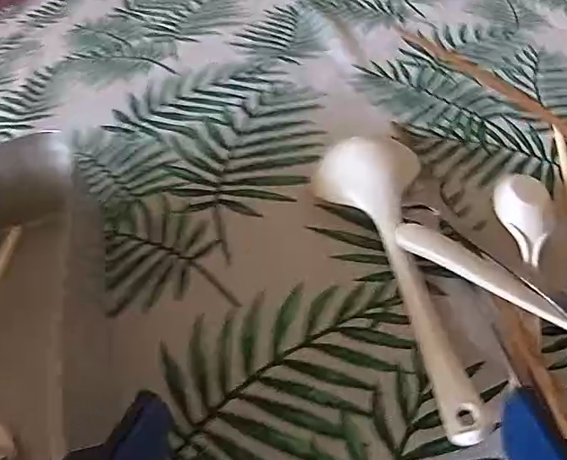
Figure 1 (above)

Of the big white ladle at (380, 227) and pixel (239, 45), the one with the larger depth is pixel (239, 45).
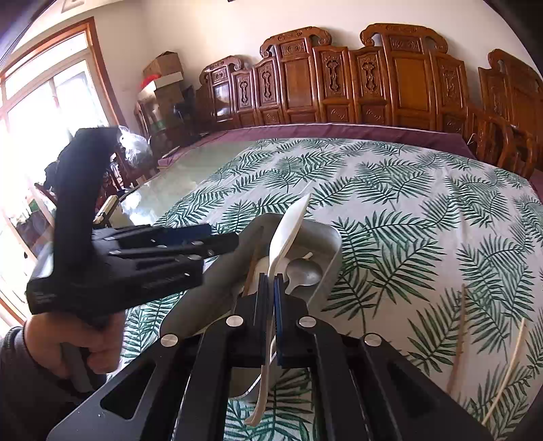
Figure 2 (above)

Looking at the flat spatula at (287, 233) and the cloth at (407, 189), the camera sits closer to the flat spatula.
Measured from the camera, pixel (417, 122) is 794 millimetres away.
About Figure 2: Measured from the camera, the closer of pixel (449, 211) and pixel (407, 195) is pixel (449, 211).
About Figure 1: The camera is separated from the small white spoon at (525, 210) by 213 millimetres.
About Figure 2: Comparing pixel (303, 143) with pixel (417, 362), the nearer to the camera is pixel (417, 362).
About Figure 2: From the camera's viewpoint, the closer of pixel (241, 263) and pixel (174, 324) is pixel (174, 324).
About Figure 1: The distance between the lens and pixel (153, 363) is 198 millimetres.
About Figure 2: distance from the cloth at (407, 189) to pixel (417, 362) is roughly 295 millimetres
